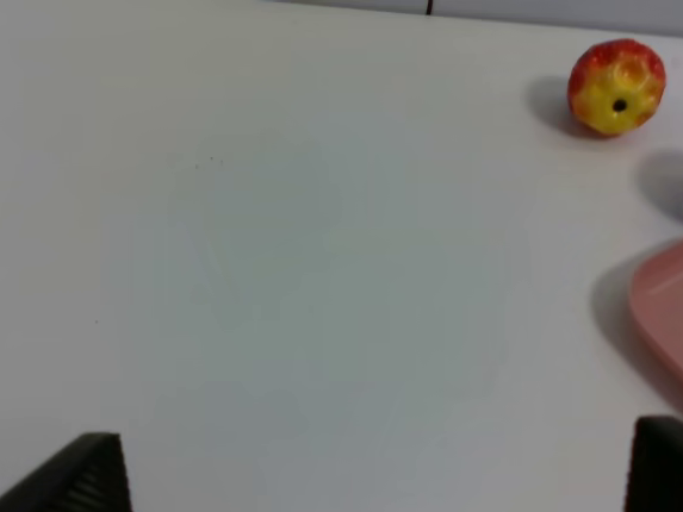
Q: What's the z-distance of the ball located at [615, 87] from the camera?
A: The depth is 19.3 inches.
